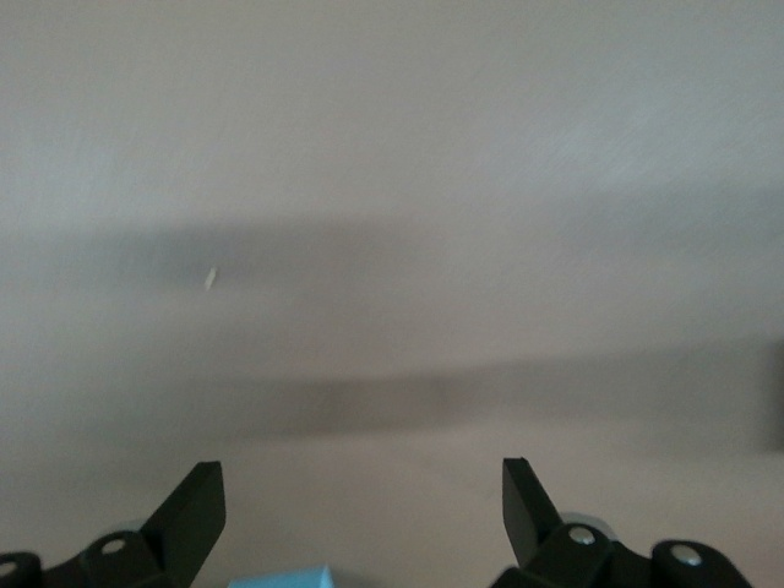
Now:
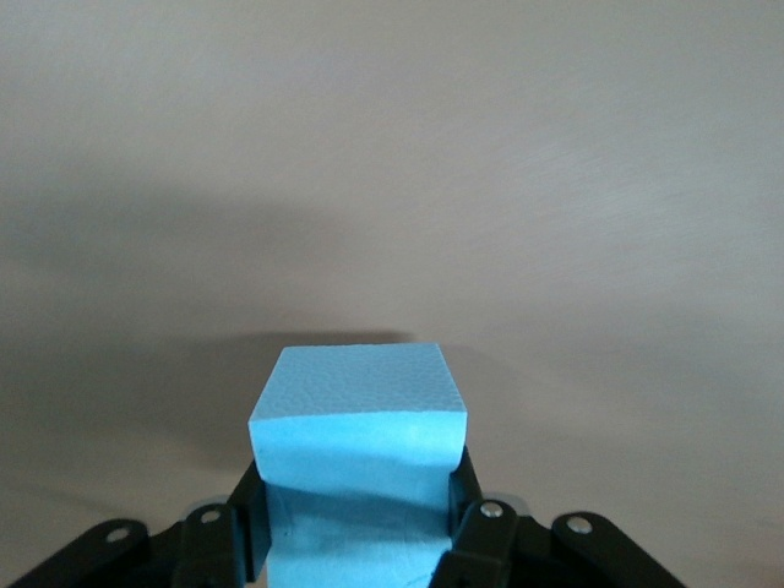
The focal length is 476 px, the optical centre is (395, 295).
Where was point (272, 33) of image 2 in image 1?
[160, 358]
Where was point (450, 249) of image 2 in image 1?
[335, 457]
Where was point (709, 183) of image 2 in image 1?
[516, 353]
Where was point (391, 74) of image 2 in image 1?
[248, 356]
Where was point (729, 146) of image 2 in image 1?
[521, 322]
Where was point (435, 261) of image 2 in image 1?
[328, 468]
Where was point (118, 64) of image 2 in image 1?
[73, 407]
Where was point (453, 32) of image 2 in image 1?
[279, 315]
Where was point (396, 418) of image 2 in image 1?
out of view
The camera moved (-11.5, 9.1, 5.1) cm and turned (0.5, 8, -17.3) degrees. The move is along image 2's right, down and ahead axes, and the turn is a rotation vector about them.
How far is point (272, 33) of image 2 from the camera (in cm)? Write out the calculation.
In image 1: (160, 358)
Lens distortion: small
Corrected for the turn = (160, 358) rotated by (-0.5, -8, 17.3) degrees = (61, 278)
Shift in y = 278 - 33 = 245 px
Pixels from centre = 278 - 295 = -17 px
Depth = (focal length * move down - pixels from centre * move ahead) / shift = (476 * 9.1 - (-17) * 5.1) / 245 = (4331.6 - (-86.7)) / 245 = 4418.3 / 245 = 18.0 cm
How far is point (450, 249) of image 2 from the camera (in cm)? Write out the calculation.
In image 1: (335, 457)
Lens distortion: small
Corrected for the turn = (335, 457) rotated by (-0.5, -8, 17.3) degrees = (218, 431)
Shift in x = 218 - 450 = -232 px
Pixels from centre = 218 - 395 = -177 px
Depth = (focal length * move right - pixels from centre * move ahead) / shift = (476 * (-11.5) - (-177) * 5.1) / (-232) = (-5474 - (-902.7)) / (-232) = -4571.3 / (-232) = 19.7 cm
